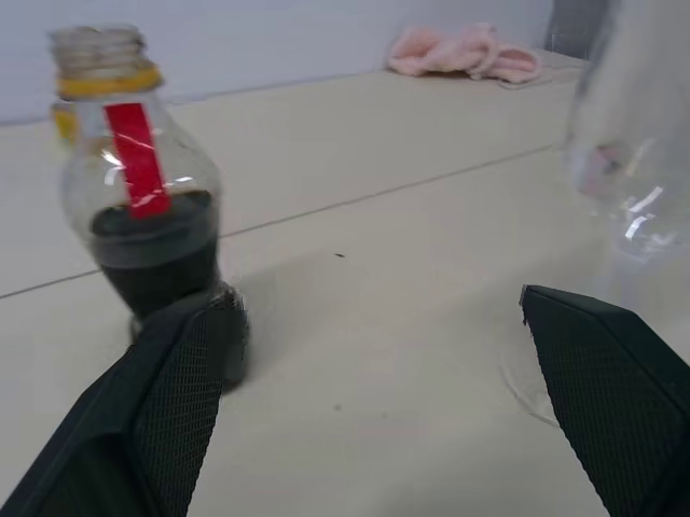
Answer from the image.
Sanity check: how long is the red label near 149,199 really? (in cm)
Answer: 3.9
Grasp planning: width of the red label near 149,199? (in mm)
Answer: 12
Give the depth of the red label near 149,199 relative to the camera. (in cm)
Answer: 15.3
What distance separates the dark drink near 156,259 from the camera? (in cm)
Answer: 16.1
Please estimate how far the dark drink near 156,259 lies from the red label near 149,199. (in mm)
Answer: 23
